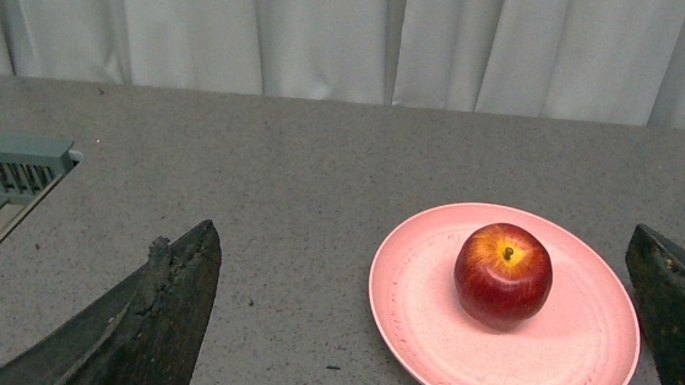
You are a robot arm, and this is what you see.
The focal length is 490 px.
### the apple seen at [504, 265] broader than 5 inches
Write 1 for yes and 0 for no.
0

